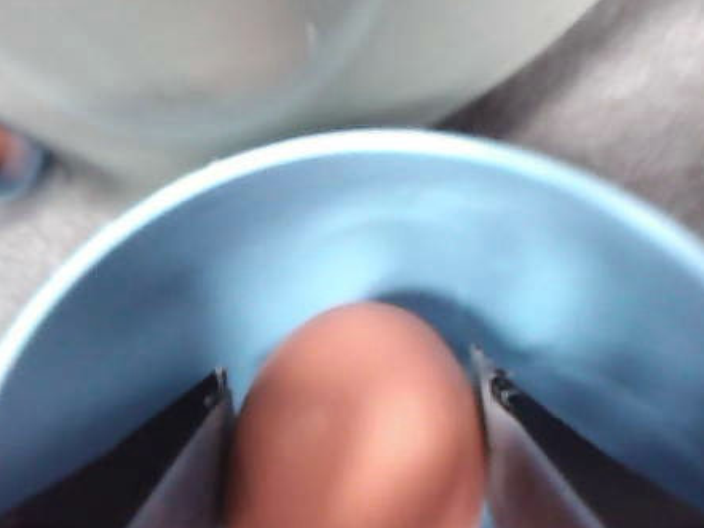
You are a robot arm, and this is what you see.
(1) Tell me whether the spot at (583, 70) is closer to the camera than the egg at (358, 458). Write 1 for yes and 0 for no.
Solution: 0
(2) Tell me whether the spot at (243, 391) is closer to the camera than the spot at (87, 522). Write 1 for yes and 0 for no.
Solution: 0
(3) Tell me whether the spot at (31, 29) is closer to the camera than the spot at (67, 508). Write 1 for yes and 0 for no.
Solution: 0
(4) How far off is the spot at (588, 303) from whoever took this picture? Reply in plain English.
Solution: The camera sees the spot at (588, 303) at a depth of 120 mm.
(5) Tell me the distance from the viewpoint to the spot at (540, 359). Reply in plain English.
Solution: The spot at (540, 359) lies at roughly 135 mm from the camera.
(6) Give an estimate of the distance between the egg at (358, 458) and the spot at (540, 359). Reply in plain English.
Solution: The direct distance between the egg at (358, 458) and the spot at (540, 359) works out to 48 mm.
